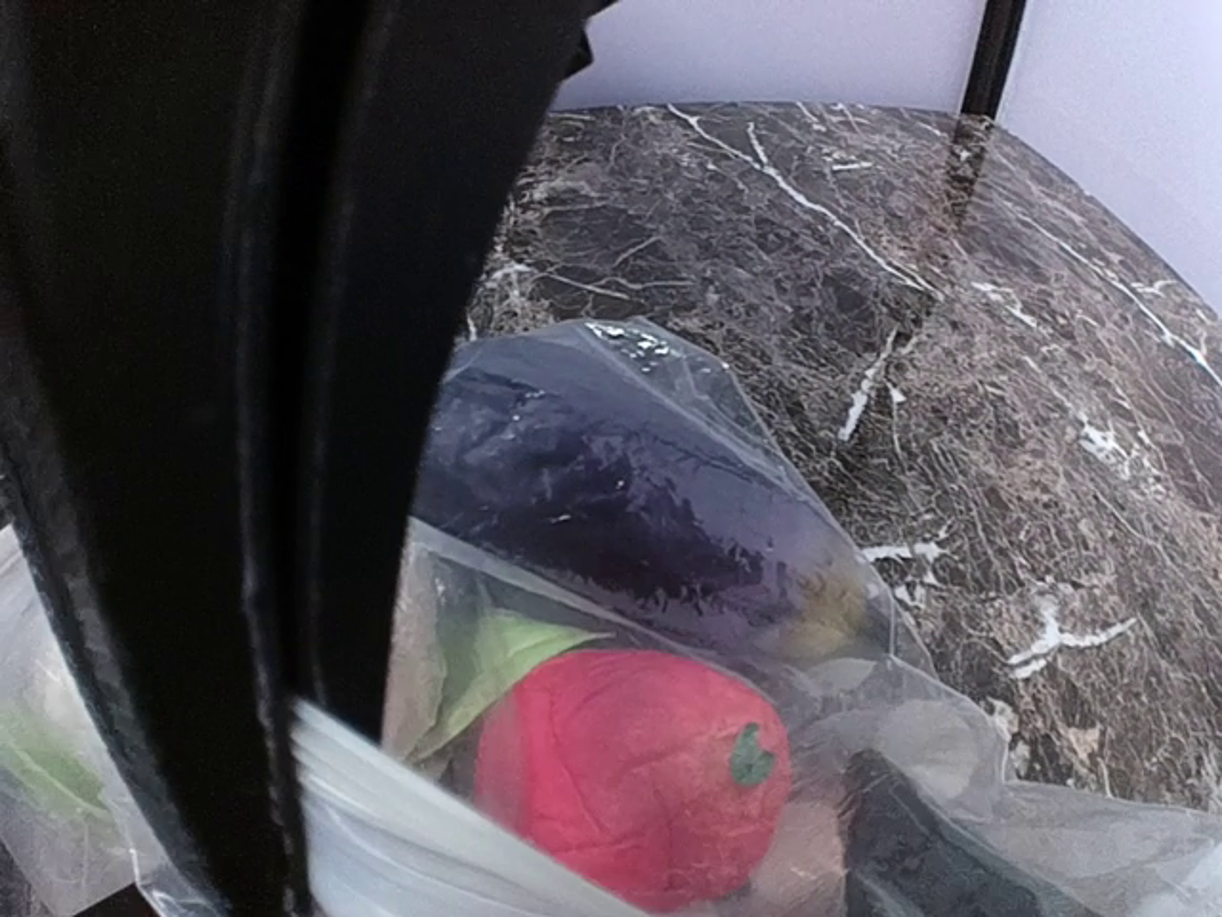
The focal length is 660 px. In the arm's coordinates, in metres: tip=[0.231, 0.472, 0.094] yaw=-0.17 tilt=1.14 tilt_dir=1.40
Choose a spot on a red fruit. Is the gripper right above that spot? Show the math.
Red fruit: pixel (619, 763)
Where the gripper would land: (595, 817)
Error right in the image ~ 0.004 m
Error up in the image ~ 0.011 m
Image right, in the arm's axes = (cos(yaw), sin(yaw)) = (cos(-0.17), sin(-0.17)) = (0.986, -0.169)
Image up, in the arm's axes = (-sin(yaw), cos(yaw)) = (0.169, 0.986)
Move = error right * image right + error up * image up = 0.004 * (0.986, -0.169) + 0.011 * (0.169, 0.986) = (0.006, 0.010) m
New position = tip + move = (0.231, 0.472) + (0.006, 0.010) = (0.237, 0.482) m
Length of the move = sqrt(0.006**2 + 0.010**2) = 0.012 m
Lined up (within 0.02 m)? 0.012 < 0.02, so yes
